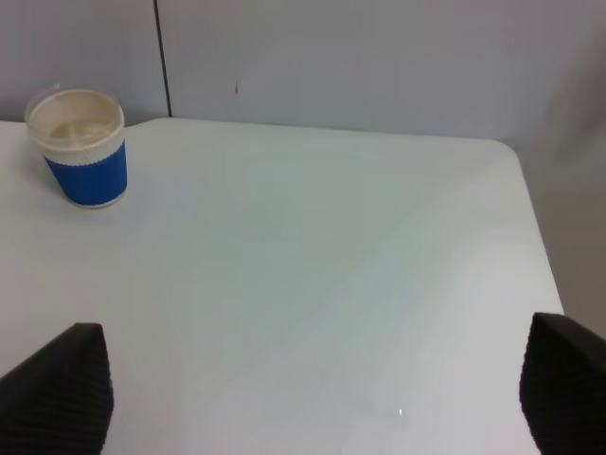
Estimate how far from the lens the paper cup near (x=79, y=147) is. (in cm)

Approx. 46.7 cm.

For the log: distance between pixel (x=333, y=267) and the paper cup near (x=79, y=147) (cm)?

Approx. 23.7 cm.

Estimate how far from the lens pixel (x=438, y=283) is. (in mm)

Approx. 511 mm.

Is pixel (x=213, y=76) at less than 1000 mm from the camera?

Yep.

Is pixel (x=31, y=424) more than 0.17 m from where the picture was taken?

Nope.

